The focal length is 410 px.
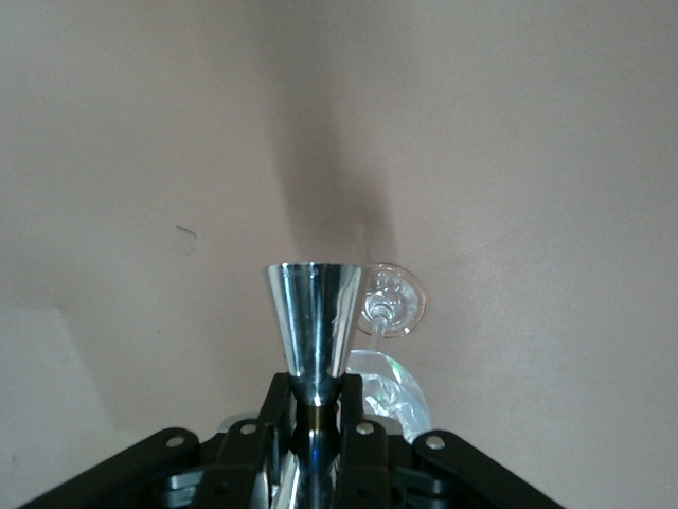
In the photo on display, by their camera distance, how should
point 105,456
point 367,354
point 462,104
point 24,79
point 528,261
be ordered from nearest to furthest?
point 367,354 → point 462,104 → point 528,261 → point 24,79 → point 105,456

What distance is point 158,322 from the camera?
1.322 feet

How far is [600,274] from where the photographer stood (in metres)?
0.300

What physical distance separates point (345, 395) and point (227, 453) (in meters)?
0.049

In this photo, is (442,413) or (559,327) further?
(442,413)

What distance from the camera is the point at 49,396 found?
18.87 inches

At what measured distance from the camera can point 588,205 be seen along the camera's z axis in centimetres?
28.4

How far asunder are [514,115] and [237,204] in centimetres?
21.6

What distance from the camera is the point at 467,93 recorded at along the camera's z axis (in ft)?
0.891

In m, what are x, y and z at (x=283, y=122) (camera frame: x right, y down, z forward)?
(-0.044, -0.101, 0.303)

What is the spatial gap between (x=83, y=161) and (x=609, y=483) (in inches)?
21.55

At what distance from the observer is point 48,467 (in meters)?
0.537

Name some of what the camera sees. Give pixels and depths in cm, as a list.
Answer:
- chrome jigger (315, 319): 13.8 cm

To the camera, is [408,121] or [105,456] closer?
[408,121]

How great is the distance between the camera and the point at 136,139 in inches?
13.03

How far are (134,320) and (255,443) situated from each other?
0.350 m

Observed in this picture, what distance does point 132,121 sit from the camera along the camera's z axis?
0.325 metres

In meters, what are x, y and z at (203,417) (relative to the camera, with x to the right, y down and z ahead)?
(-0.150, 0.171, 0.443)
